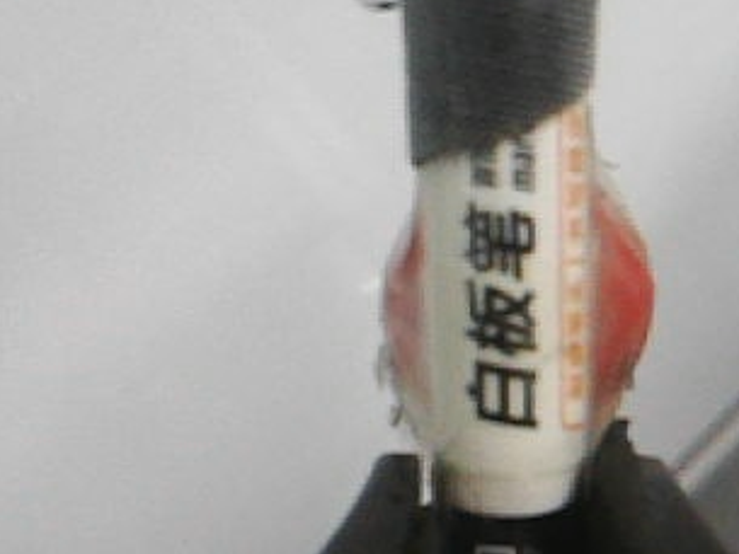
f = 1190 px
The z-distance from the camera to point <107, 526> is 299 millimeters.
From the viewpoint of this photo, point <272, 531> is 323 millimeters away.
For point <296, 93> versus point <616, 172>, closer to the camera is point <296, 93>.
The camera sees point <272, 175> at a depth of 288 millimeters.
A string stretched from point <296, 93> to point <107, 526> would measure 114 millimeters.
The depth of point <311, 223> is 297 millimeters.
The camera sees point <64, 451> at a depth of 287 millimeters.
